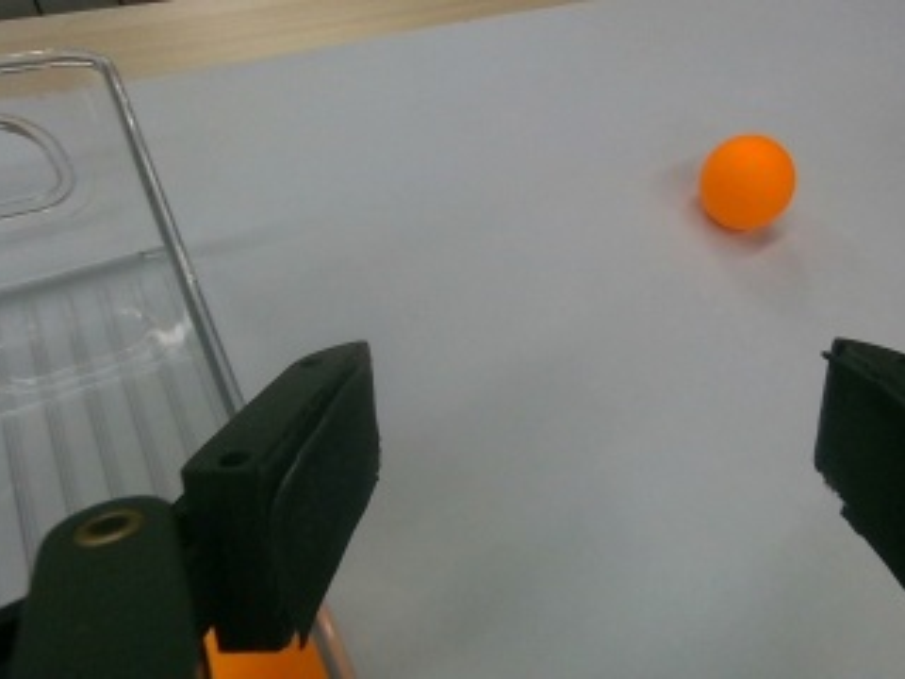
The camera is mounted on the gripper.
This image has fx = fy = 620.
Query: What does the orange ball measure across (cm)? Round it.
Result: 4 cm
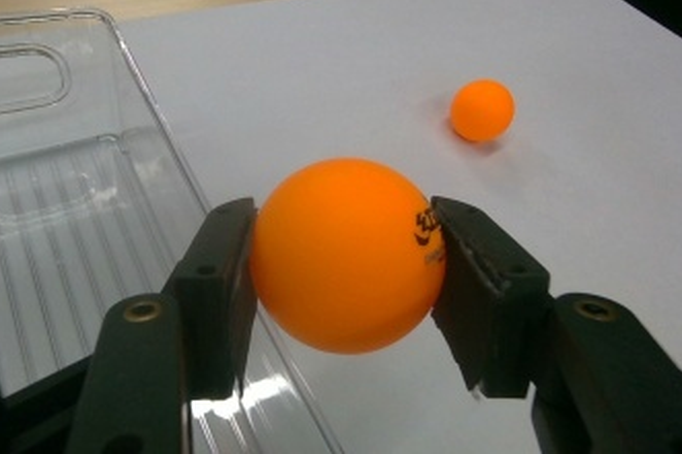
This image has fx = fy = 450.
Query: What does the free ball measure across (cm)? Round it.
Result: 4 cm
